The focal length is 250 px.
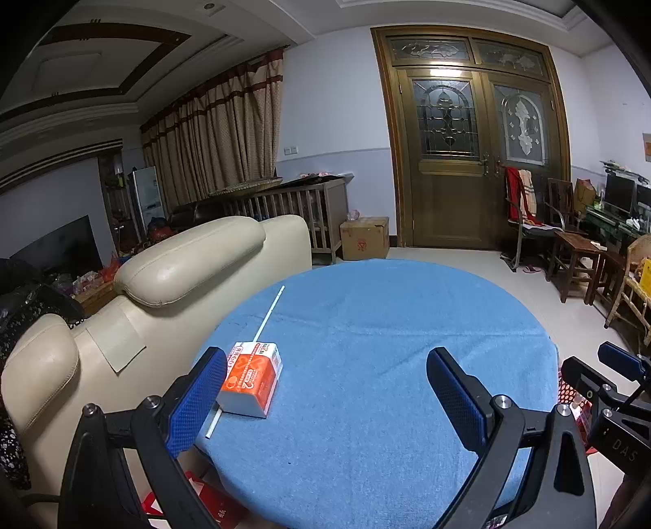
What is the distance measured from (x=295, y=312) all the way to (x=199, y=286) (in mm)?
273

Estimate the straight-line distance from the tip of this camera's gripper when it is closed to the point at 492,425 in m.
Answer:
0.092

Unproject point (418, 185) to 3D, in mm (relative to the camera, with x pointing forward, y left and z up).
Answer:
(2432, -1014, 1023)

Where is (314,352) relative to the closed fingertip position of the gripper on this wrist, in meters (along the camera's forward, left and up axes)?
(0.391, 0.023, -0.121)

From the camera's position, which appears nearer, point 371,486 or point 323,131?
point 371,486

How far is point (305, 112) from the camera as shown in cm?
241.1

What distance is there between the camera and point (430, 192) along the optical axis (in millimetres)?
2416

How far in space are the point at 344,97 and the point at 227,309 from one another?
8.601 feet

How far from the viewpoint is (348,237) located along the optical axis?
2440 mm

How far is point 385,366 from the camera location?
17.91 inches

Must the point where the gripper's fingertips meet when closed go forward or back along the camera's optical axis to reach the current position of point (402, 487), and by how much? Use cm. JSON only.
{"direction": "forward", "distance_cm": 10.3}

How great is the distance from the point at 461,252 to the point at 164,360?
2731mm

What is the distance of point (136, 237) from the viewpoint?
3.311 metres

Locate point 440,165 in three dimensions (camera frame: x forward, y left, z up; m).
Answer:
(2.247, -1.223, 1.219)

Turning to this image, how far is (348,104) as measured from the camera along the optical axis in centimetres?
223.1

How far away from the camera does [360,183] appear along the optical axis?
2.604 m

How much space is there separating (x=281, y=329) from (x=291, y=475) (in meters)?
0.380

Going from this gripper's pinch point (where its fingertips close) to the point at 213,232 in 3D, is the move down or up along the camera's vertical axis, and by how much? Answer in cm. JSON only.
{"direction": "up", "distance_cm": 17.3}

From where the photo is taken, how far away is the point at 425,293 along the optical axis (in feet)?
2.221

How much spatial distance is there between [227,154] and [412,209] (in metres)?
2.449

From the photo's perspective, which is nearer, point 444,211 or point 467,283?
point 467,283

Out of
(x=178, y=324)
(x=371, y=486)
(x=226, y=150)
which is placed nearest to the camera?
(x=371, y=486)

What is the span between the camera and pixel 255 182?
2.612 meters

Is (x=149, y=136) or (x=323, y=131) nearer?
(x=323, y=131)

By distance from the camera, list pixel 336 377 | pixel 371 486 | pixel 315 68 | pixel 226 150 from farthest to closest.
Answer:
pixel 226 150
pixel 315 68
pixel 336 377
pixel 371 486

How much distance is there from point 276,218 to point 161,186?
145.79 inches

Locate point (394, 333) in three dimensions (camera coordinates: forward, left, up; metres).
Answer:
(0.544, -0.159, -0.121)
